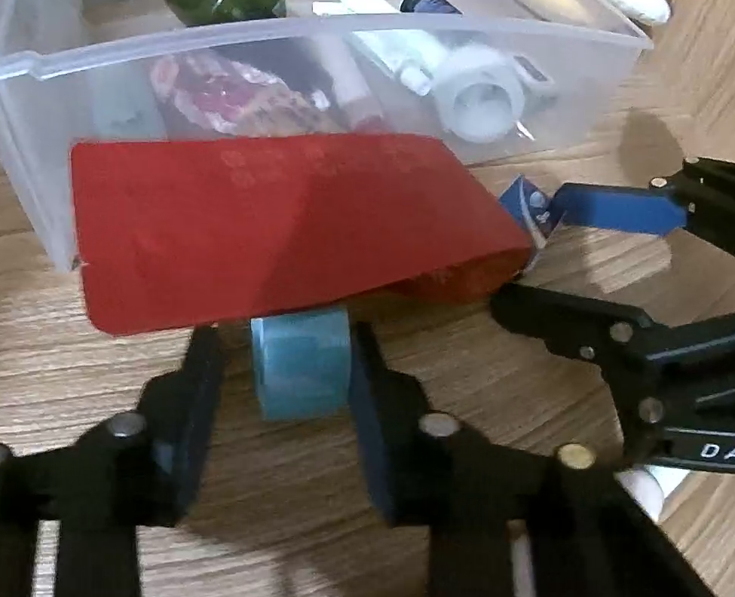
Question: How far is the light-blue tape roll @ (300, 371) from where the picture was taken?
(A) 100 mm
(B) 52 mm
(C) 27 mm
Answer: (A)

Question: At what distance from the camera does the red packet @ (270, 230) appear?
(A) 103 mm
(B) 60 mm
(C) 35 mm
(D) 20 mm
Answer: (A)

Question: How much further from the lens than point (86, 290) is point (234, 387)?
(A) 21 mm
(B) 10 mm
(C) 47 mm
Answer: (C)

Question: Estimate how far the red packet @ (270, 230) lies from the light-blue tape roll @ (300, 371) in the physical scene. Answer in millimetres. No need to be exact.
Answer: 33 mm

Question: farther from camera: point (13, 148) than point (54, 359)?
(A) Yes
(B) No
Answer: (B)

